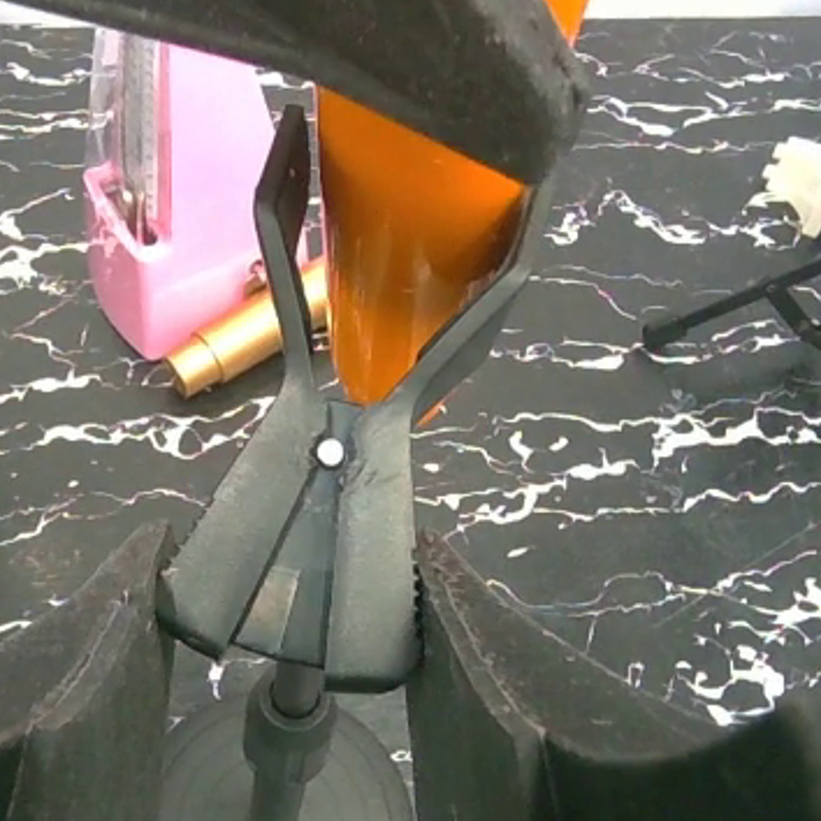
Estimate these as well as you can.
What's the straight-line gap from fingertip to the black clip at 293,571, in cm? 2.6cm
